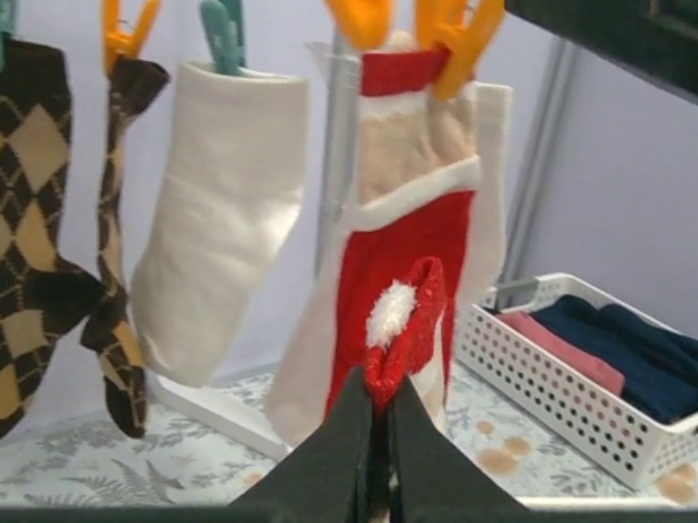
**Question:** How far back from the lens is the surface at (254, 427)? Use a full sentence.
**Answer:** Seen from the camera, the surface at (254, 427) lies at a depth of 24.4 inches.

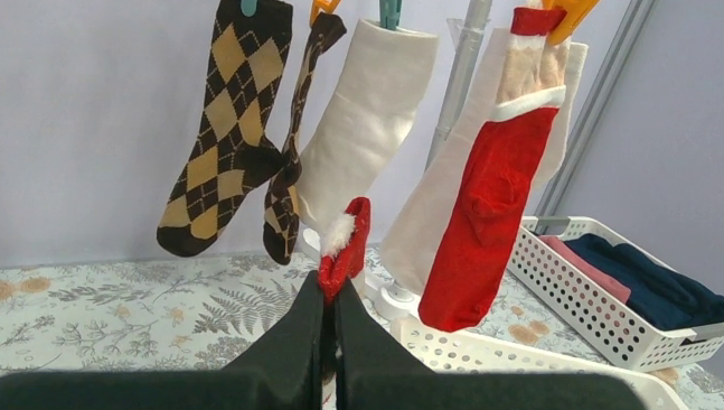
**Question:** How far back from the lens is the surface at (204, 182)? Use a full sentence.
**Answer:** Seen from the camera, the surface at (204, 182) lies at a depth of 19.8 inches.

